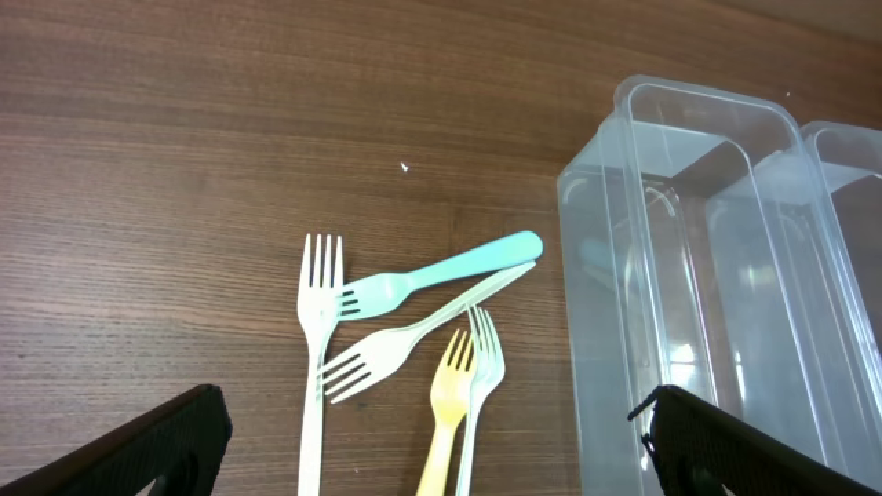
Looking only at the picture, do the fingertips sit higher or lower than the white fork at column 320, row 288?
lower
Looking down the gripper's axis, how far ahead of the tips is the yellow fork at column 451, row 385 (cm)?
13.9
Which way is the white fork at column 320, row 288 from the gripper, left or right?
left
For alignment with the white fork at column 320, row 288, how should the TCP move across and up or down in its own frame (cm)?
left 7.3, then down 7.1
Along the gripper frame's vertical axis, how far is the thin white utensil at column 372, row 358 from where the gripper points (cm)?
down 10.6
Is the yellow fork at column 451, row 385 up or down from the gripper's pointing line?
down
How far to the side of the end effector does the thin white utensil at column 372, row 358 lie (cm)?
left 4.0
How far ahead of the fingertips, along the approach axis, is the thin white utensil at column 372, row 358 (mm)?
143
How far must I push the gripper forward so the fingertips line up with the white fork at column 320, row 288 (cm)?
16.6
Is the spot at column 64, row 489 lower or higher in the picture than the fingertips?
lower
